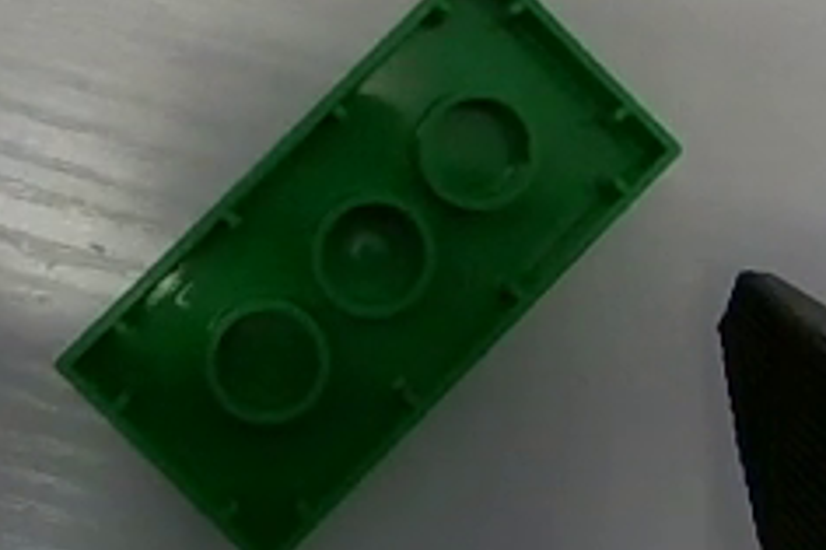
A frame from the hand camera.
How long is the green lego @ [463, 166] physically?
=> Best guess, 0.063 m.
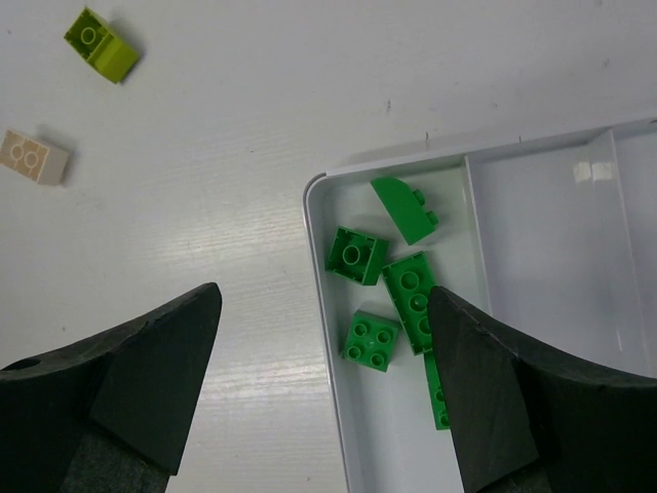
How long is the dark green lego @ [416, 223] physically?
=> Best guess, 0.043 m.
